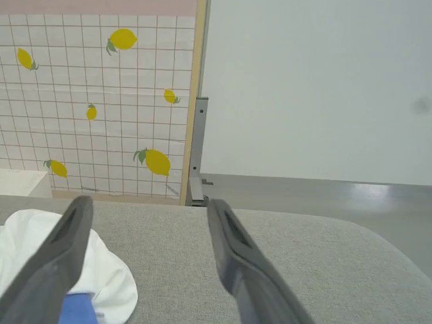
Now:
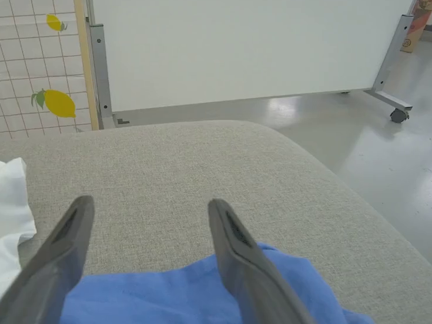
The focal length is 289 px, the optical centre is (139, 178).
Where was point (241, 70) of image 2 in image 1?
[338, 152]
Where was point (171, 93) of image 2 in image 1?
[260, 165]
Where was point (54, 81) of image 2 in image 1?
[158, 143]
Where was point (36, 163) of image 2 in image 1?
[164, 236]
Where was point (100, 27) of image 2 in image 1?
[205, 100]
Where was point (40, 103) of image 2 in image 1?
[141, 159]
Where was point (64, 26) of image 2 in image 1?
[177, 99]
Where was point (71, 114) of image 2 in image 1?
[165, 172]
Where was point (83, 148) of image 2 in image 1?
[203, 228]
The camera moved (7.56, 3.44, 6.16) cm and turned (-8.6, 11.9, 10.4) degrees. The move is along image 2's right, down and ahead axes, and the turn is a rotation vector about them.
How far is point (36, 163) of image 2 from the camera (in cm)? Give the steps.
Match in image 1: (164, 236)
Lens distortion: small
With the camera's turn undone = (164, 236) rotated by (8.6, -11.9, -10.4) degrees = (110, 192)
Disparity in x = 110 − 36 = 74 px
Pixels from centre = 110 − 139 = -29 px
Depth = (focal length × move right − pixels from centre × move ahead) / disparity = (289 × 7.56 − (-29) × 6.16) / 74 = (2184.84 − (-178.64)) / 74 = 2363.48 / 74 = 31.9 cm
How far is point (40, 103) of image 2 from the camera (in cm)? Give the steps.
Match in image 1: (141, 159)
Lens distortion: small
With the camera's turn undone = (141, 159) rotated by (8.6, -11.9, -10.4) degrees = (72, 119)
Disparity in x = 72 − 40 = 32 px
Pixels from centre = 72 − 139 = -67 px
Depth = (focal length × move right − pixels from centre × move ahead) / disparity = (289 × 7.56 − (-67) × 6.16) / 32 = (2184.84 − (-412.72)) / 32 = 2597.56 / 32 = 81.2 cm
